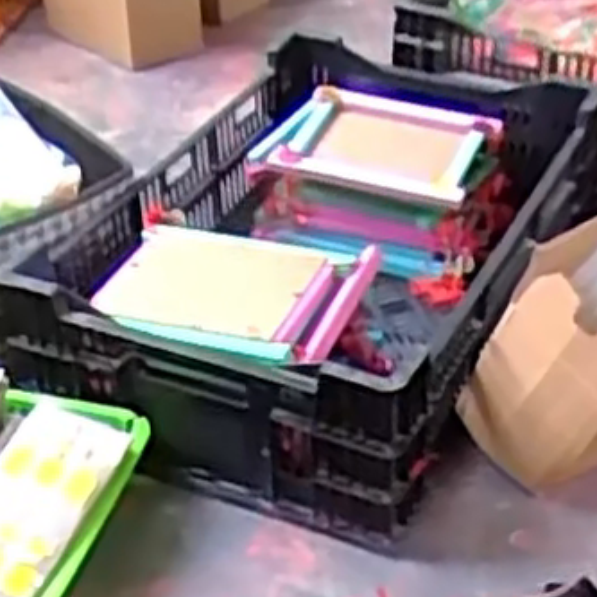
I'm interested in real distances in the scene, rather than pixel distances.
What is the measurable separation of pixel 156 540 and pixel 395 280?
0.459m

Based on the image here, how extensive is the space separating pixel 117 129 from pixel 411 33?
514mm

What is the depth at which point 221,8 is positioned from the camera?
2211mm

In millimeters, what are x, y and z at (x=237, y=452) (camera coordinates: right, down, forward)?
(-55, 140, 1085)

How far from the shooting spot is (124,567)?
107.2cm

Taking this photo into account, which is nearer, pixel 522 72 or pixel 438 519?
pixel 438 519

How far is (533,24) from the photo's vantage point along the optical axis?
60.09 inches

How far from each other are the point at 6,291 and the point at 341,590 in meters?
0.433

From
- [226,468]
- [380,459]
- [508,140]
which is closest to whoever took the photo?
[380,459]

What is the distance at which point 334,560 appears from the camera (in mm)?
1061

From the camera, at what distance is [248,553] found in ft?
3.553

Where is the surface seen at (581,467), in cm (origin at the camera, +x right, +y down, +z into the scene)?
(26.2, 15.5, 110.0)

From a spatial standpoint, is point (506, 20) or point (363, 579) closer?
point (363, 579)

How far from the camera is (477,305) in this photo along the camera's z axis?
1.113m

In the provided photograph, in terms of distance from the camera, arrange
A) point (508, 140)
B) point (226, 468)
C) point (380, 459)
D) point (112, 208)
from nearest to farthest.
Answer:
point (380, 459) → point (226, 468) → point (112, 208) → point (508, 140)

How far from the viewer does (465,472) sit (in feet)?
3.711

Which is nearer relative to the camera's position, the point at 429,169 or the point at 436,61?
the point at 429,169

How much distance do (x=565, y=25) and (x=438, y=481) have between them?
0.682 meters

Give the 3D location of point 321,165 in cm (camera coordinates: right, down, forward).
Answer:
(2.7, -14.7, 138.5)

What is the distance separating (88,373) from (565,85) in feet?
2.163

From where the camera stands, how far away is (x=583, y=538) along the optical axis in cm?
103.5

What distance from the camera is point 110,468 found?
1.029 metres

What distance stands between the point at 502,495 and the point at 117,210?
50.5 cm
